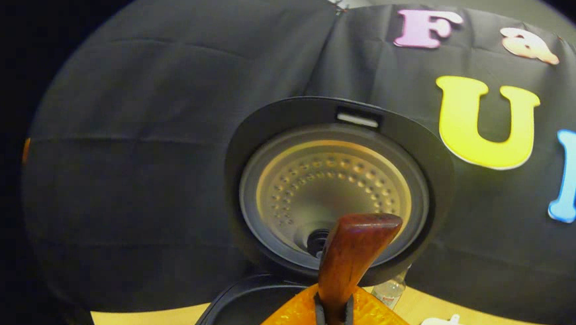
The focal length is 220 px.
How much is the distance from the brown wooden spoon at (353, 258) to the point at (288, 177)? About 9.9 centimetres.
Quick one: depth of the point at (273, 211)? The camera is 19.2 centimetres from the point at (273, 211).
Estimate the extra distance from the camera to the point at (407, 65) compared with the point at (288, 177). 44.2 centimetres more distance.
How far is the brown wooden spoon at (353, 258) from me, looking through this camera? It's 8.2 centimetres away.
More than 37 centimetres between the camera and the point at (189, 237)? Yes.
